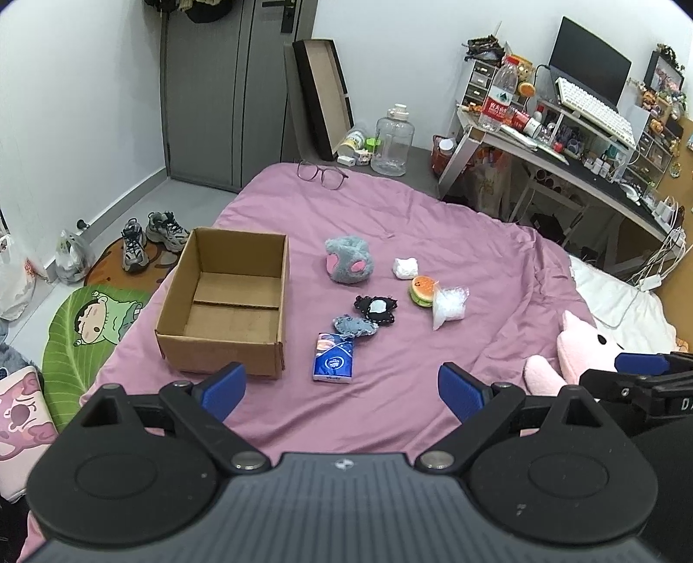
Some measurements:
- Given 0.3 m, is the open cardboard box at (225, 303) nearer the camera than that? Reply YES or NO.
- NO.
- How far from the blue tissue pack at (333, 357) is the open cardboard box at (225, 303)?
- Approximately 0.189 m.
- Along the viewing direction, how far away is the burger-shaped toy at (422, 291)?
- Approximately 0.528 m.
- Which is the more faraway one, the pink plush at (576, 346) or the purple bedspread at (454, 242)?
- The purple bedspread.
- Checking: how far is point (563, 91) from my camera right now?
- Approximately 0.715 m.
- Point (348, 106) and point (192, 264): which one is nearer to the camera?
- Point (192, 264).
